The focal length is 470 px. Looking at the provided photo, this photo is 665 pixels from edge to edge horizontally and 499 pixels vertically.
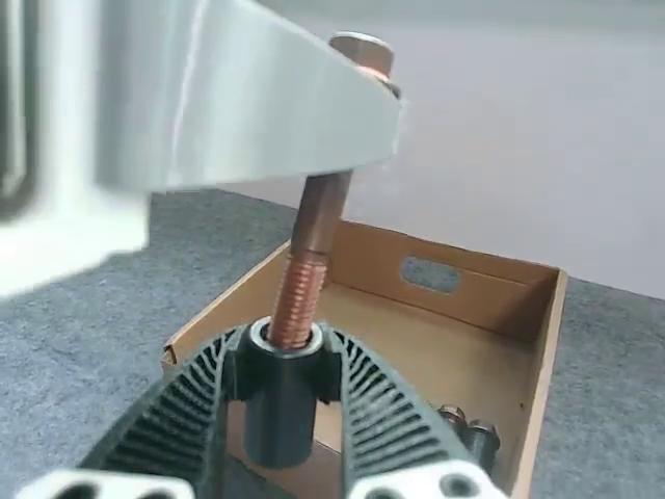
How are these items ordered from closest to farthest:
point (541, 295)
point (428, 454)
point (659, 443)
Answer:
point (428, 454) < point (659, 443) < point (541, 295)

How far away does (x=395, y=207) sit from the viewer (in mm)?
490

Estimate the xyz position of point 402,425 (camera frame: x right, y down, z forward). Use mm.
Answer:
(14, 34, 88)

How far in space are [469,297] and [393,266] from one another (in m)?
0.063

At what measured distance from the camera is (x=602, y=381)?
12.63 inches

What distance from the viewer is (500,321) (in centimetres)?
35.4

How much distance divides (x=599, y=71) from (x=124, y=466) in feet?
1.306

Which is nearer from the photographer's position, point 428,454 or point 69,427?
point 428,454

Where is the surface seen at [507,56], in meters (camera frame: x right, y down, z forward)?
(0.146, -0.147, 0.382)

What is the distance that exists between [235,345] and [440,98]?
14.38 inches

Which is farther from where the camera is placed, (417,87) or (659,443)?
(417,87)

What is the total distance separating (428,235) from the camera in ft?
1.581

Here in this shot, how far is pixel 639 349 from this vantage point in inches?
13.64

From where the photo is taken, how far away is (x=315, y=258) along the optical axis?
10.7 cm

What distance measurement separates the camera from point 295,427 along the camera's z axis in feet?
0.379

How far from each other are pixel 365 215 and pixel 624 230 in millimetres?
238

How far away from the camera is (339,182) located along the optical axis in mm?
102
